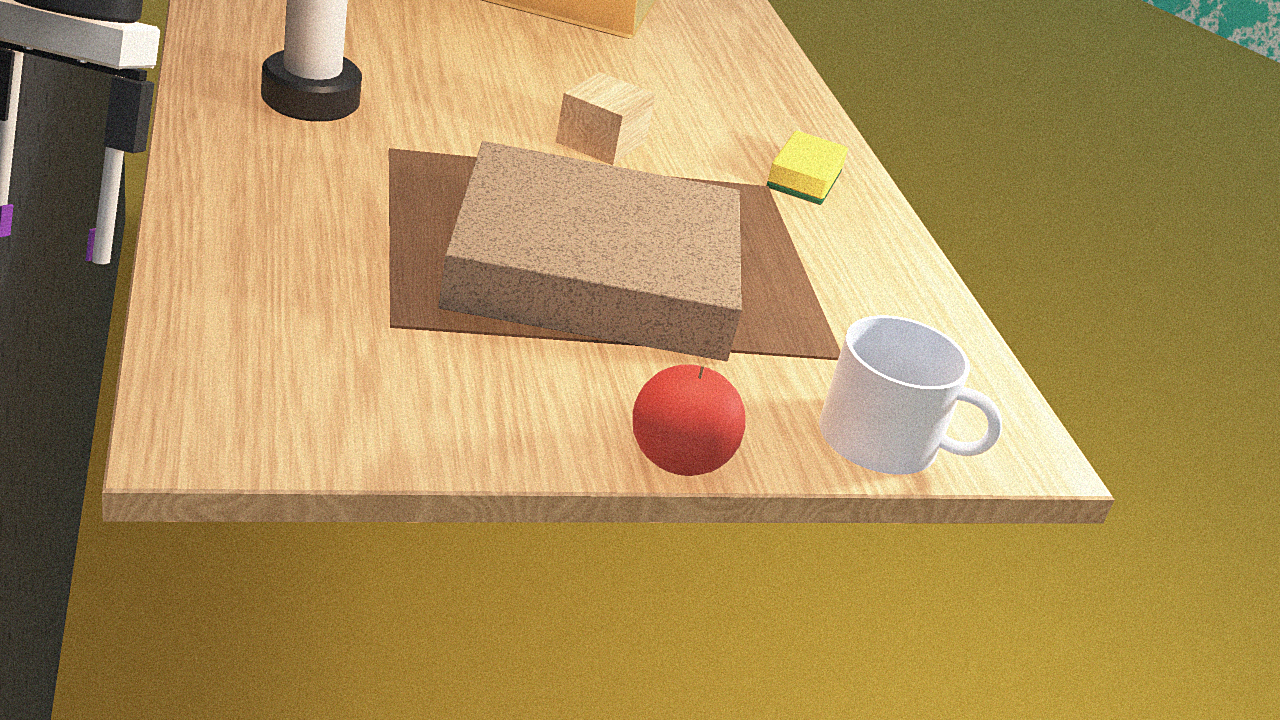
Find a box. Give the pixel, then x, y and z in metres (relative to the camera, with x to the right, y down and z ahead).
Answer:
[597, 252], at (-0.033, -0.084, 1.129)

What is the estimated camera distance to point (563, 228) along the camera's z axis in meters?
1.150

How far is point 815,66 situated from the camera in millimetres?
3325

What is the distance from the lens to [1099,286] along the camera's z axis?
2.693m

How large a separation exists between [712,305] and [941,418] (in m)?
0.191

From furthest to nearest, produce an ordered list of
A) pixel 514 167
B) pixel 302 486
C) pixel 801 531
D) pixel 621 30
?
pixel 801 531
pixel 621 30
pixel 514 167
pixel 302 486

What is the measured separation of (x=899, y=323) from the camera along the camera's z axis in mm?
1082

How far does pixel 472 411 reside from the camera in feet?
3.345

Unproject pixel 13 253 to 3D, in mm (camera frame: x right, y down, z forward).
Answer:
(-484, -82, 1122)

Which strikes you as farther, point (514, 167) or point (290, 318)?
point (514, 167)

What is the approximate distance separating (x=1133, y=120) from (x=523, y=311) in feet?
8.794

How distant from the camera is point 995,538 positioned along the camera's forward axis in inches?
79.30

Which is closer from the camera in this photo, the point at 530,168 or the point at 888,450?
the point at 888,450

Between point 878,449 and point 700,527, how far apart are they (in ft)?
2.935

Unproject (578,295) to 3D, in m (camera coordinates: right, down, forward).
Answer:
(-0.047, -0.049, 1.099)

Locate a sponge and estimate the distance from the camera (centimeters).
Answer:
(807, 167), 138.0 centimeters

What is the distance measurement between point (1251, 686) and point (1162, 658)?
115 millimetres

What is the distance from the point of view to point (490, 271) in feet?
3.580

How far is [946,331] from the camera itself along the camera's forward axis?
1.233m
